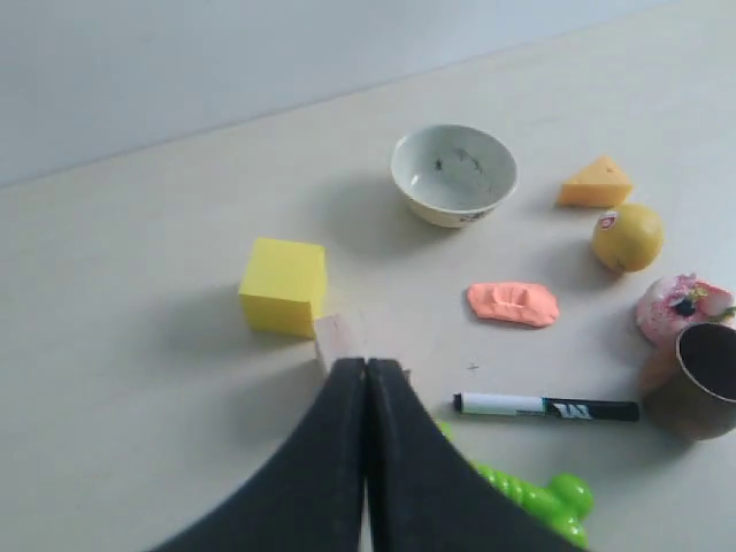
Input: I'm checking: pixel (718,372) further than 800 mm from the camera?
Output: No.
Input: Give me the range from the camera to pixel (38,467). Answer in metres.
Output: About 0.430 m.
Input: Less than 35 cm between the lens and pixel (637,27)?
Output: No.
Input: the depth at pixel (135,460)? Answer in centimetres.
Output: About 43.4 cm.
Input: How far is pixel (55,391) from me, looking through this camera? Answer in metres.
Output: About 0.466 m.
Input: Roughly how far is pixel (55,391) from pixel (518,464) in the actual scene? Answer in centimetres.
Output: About 37.4 cm.
